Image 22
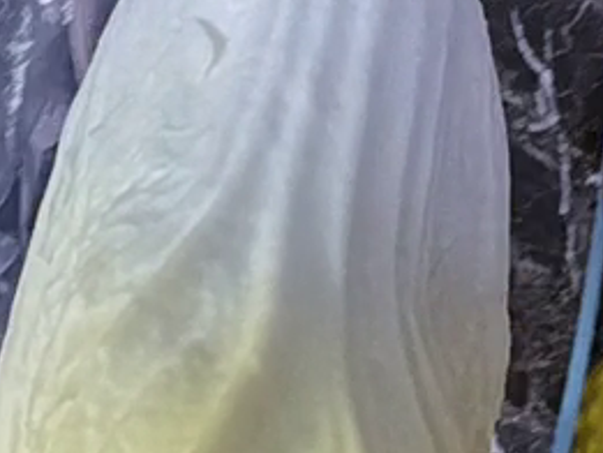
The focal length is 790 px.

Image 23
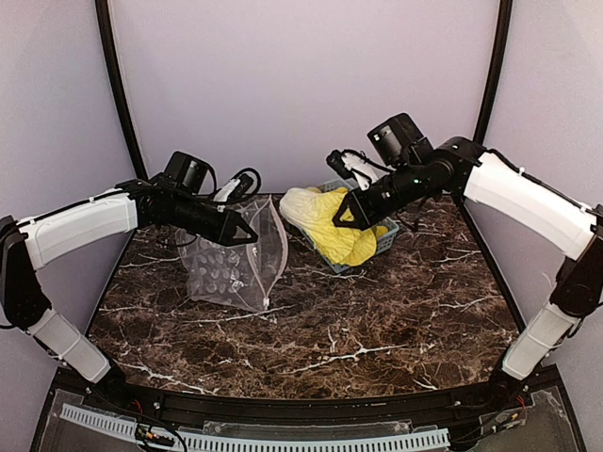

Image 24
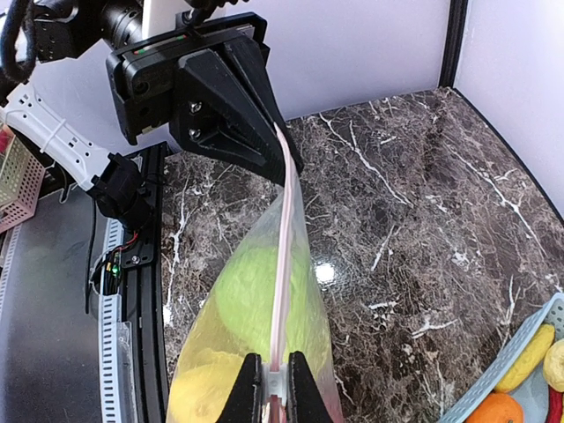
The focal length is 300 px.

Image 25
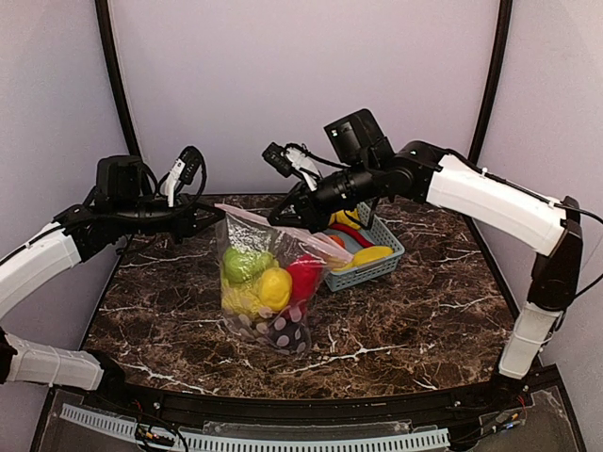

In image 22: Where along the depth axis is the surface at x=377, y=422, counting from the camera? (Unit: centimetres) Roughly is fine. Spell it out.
eight centimetres

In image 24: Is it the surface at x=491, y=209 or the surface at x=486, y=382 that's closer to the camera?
the surface at x=486, y=382

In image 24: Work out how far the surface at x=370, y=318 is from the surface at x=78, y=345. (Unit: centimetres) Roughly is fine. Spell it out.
forty-seven centimetres

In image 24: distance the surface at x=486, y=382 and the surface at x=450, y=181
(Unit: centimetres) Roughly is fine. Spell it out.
thirty-three centimetres

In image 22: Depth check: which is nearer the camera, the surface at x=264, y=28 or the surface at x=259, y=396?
the surface at x=259, y=396

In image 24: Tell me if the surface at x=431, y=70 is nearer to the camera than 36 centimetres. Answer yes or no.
no

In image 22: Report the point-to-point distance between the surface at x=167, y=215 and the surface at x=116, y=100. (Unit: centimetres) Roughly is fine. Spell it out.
two centimetres

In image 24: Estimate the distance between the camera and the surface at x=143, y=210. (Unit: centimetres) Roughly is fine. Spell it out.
fifty centimetres

